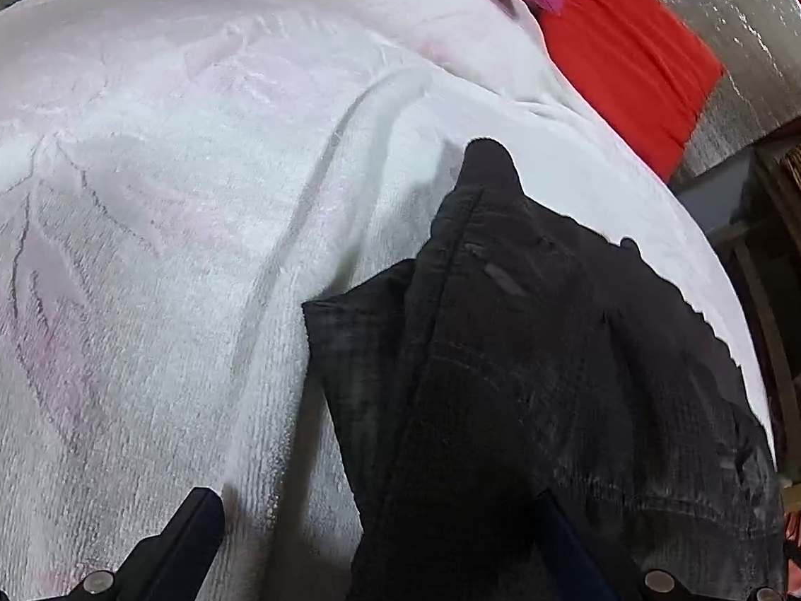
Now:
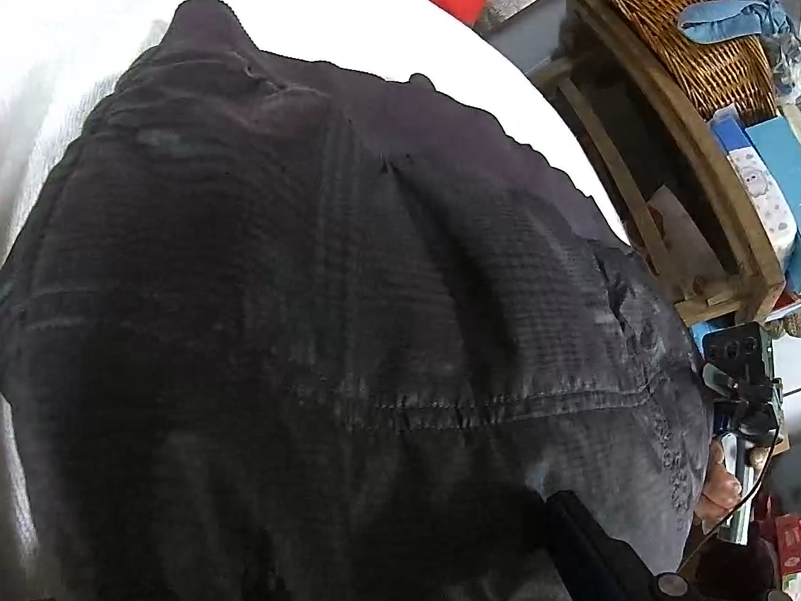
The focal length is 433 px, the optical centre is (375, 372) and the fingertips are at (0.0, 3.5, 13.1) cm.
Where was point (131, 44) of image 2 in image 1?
[431, 156]
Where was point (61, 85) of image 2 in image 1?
[385, 177]
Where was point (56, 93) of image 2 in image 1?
[383, 184]
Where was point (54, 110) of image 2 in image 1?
[383, 199]
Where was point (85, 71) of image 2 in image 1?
[400, 170]
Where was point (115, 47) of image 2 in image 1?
[418, 154]
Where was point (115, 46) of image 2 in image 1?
[418, 153]
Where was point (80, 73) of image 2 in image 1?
[396, 170]
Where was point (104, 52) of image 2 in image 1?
[411, 156]
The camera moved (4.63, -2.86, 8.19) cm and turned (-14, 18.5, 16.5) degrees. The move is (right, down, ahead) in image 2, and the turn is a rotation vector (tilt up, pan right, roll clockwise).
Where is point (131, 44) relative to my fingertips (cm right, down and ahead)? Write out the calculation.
Same point in image 1: (431, 156)
Lens distortion: too large to triangulate
Depth by eye ≈ 14.5 cm
Right of the camera ≈ -12.4 cm
Down from the camera ≈ -16.7 cm
From the fingertips = (right, down, depth) - fingertips = (-12.4, -16.7, 14.5) - (0.0, 3.5, 13.1) = (-12.4, -20.2, 1.4) cm
Would the fingertips close on that exact spot? no
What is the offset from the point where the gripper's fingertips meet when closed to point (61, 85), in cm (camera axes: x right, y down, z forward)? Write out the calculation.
Same point in image 1: (385, 177)
Lens distortion: too large to triangulate
Depth by eye ≈ 11.9 cm
Right of the camera ≈ -13.8 cm
Down from the camera ≈ -12.6 cm
From the fingertips = (right, down, depth) - fingertips = (-13.8, -12.6, 11.9) - (0.0, 3.5, 13.1) = (-13.8, -16.1, -1.2) cm
Would the fingertips close on that exact spot? no
